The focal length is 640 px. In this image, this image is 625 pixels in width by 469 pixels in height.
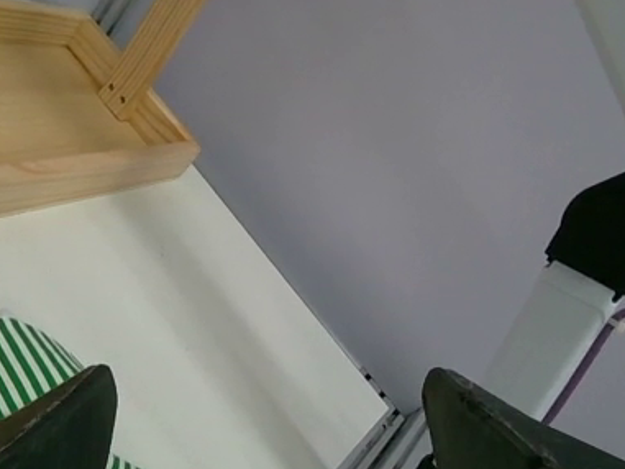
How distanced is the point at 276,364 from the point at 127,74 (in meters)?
0.39

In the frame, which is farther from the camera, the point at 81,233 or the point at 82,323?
the point at 81,233

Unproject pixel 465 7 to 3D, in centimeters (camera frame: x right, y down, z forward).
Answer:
(17.4, -25.8, 77.0)

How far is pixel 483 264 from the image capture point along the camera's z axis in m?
0.81

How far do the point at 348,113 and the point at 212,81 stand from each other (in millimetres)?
206

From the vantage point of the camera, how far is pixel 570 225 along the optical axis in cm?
44.9

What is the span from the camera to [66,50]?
0.82 metres

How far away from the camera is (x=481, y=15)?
2.508ft

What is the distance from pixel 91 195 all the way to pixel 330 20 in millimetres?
380

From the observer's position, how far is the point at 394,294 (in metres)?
0.86

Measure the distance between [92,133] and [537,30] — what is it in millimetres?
512

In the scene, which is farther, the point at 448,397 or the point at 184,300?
the point at 184,300

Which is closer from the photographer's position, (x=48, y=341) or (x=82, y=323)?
(x=48, y=341)

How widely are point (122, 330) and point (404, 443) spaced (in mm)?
383

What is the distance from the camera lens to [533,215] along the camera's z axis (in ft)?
2.54

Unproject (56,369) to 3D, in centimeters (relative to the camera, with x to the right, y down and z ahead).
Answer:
(-18.1, 9.5, 43.6)

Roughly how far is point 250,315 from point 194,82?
0.38 m

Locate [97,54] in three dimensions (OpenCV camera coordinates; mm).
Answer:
(-269, -223, 812)

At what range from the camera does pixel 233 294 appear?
728 millimetres

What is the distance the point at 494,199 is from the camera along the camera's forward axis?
79.0cm

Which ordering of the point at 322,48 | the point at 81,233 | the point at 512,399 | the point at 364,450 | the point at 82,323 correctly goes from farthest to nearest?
the point at 322,48, the point at 364,450, the point at 81,233, the point at 82,323, the point at 512,399

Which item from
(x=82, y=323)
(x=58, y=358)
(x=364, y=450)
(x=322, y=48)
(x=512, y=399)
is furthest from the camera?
(x=322, y=48)

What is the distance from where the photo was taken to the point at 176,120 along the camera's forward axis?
31.04 inches
